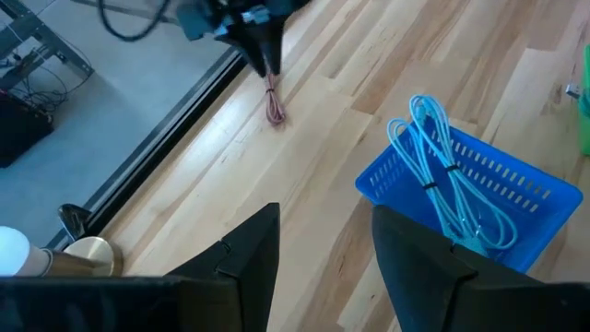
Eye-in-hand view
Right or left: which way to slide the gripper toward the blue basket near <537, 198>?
right
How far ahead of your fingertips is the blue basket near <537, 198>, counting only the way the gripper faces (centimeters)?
around 15.3 cm
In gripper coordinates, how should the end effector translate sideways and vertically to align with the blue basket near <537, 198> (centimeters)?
21.3 cm to the right / 6.4 cm down
